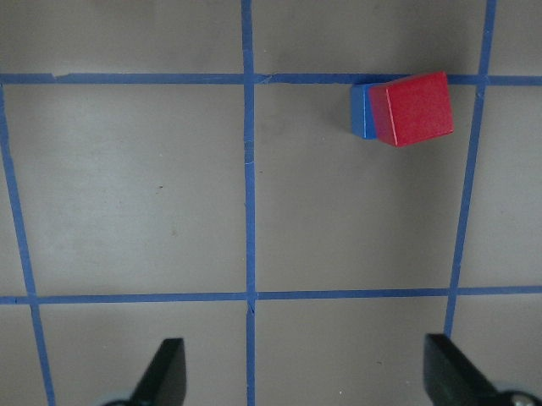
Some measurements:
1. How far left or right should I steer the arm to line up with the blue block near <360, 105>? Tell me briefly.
Approximately 67 mm right.
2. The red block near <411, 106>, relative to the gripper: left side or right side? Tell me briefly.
From what I can see, right.
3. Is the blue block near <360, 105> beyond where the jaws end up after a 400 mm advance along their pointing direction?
No.
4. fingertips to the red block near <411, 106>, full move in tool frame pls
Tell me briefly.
Move 95 mm right, 119 mm up and 162 mm forward.
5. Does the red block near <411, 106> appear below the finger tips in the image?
No.
